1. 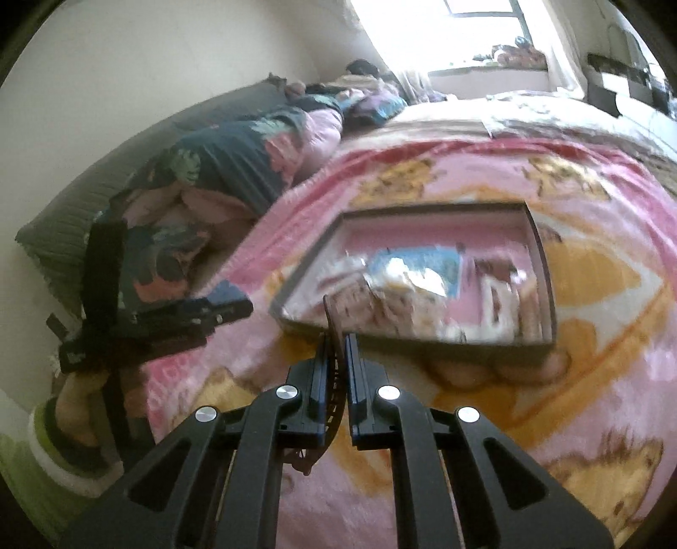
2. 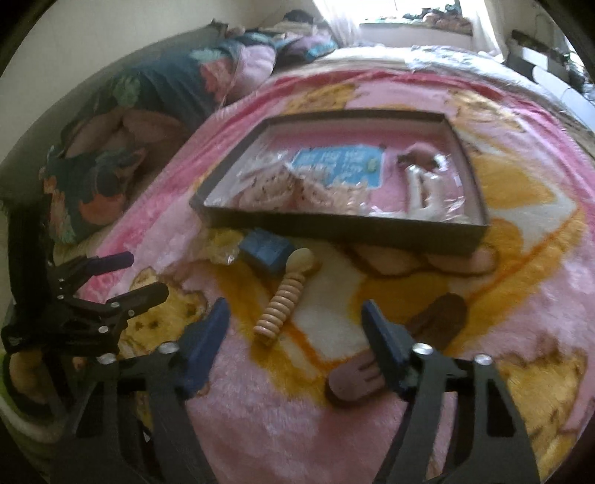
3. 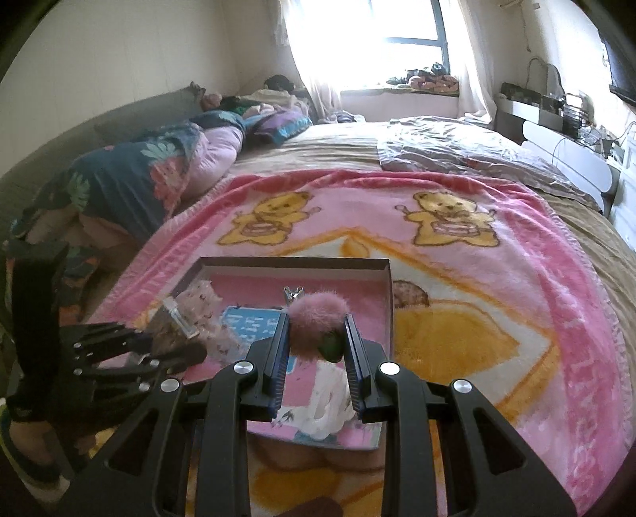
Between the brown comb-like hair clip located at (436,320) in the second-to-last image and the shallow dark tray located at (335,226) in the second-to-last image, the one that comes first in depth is the brown comb-like hair clip.
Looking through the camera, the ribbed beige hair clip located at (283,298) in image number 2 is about 16.6 cm away.
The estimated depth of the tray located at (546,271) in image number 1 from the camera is 19.6 cm.
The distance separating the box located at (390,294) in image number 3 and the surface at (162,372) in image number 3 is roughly 23.9 cm.
